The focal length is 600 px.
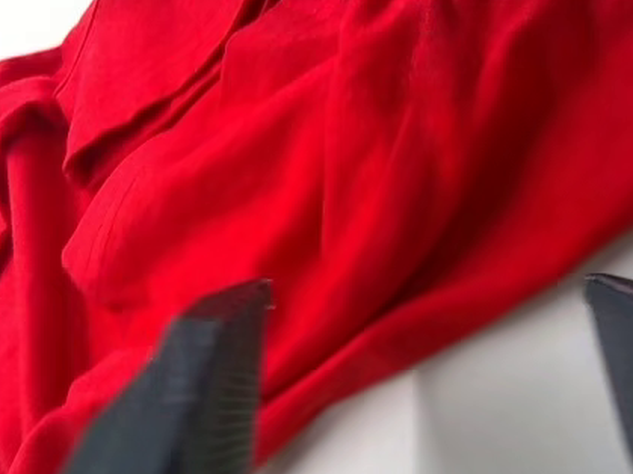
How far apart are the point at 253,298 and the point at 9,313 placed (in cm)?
15.2

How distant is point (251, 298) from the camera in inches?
3.42

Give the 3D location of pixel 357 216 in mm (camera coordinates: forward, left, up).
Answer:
(113, -8, 4)

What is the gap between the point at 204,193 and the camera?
0.147 meters

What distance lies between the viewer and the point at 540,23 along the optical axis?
0.331ft

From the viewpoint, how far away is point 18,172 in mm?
214

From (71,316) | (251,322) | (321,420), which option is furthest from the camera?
(71,316)

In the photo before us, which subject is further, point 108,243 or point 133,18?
point 133,18

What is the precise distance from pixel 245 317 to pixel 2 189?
186mm

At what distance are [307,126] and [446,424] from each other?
0.234 feet

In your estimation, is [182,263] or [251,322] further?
[182,263]

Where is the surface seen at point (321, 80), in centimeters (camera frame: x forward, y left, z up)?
(14.0, -0.1, 3.6)

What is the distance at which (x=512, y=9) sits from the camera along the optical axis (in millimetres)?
103

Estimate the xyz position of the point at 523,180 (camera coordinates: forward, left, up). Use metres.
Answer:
(0.106, -0.038, 0.010)

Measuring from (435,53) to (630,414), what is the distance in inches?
2.73

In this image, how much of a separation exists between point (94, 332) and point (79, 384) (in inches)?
0.98

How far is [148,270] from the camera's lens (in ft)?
0.509

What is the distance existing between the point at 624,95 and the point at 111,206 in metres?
0.127

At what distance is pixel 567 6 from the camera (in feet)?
0.327

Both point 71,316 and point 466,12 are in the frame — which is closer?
point 466,12

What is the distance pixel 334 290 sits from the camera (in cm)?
11.5

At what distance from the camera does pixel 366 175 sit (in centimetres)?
11.4

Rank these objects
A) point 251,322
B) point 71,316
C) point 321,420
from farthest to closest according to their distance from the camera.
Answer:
point 71,316 → point 321,420 → point 251,322
